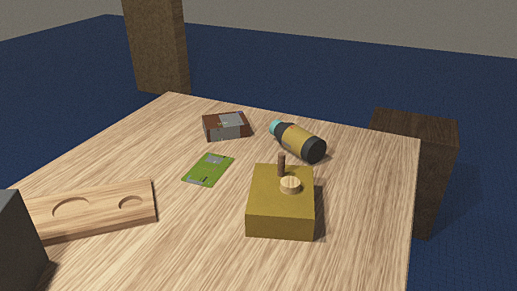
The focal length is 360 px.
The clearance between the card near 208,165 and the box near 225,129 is 1.3 in.
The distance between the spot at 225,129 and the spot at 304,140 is 5.9 in.
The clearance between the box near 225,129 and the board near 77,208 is 5.4 in.
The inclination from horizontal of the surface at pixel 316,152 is 90 deg.
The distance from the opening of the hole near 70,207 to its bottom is 0.2 in.
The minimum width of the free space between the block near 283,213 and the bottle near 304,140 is 1.9 in.
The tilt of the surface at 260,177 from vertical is 90 deg.
